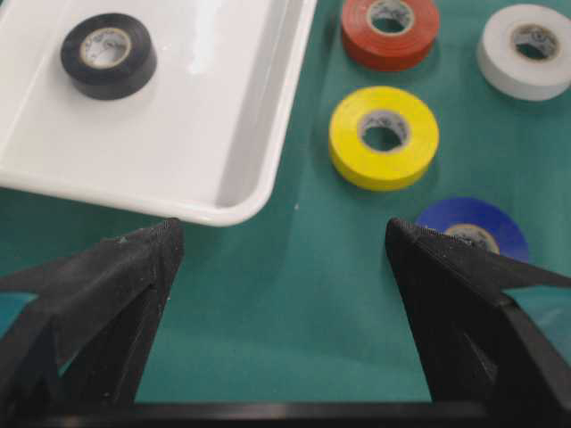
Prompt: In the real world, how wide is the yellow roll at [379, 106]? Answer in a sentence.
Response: It's about 7.3 cm across.

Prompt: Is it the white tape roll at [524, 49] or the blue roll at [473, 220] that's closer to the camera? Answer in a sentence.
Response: The closer one is the blue roll.

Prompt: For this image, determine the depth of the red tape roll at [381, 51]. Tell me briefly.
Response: 41.6 cm from the camera.

